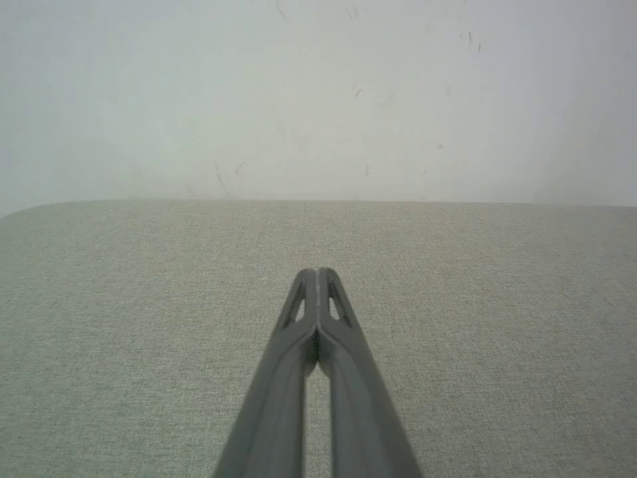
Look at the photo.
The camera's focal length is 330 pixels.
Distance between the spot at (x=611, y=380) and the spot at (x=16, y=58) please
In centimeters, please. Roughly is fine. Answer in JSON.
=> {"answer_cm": 80}
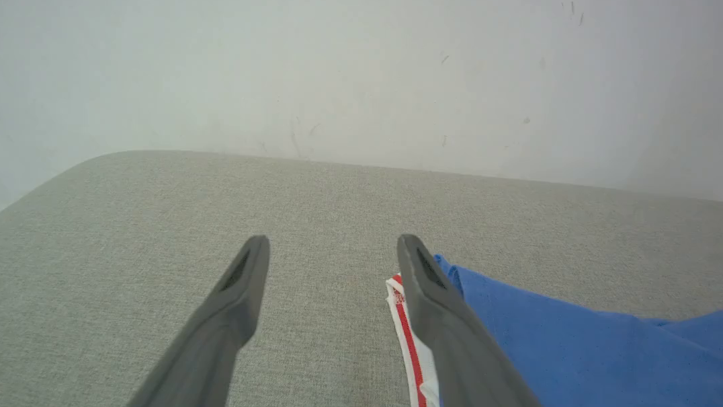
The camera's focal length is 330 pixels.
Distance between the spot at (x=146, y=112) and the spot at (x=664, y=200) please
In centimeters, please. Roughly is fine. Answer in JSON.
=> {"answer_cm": 81}
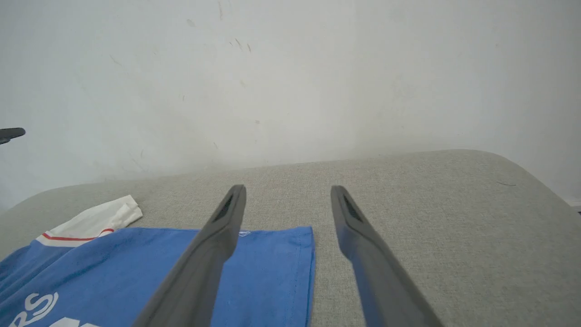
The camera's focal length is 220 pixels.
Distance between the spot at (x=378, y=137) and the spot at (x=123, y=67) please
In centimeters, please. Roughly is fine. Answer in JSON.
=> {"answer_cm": 60}
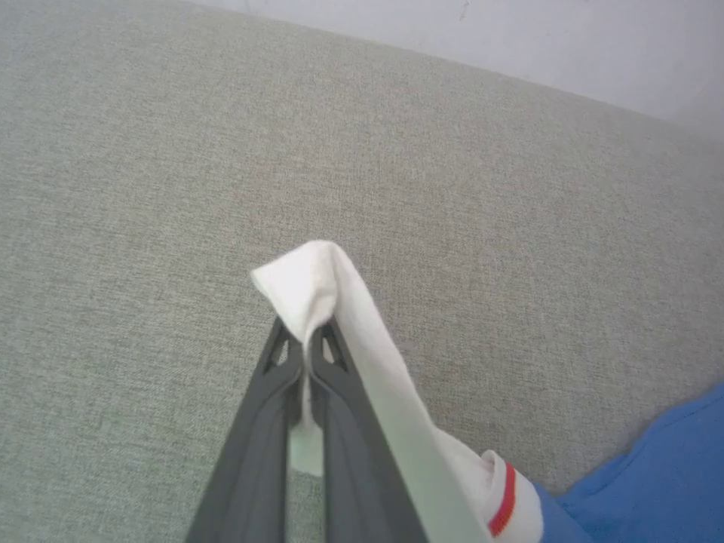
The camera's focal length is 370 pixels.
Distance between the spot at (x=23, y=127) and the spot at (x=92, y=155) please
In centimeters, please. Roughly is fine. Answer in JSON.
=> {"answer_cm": 5}
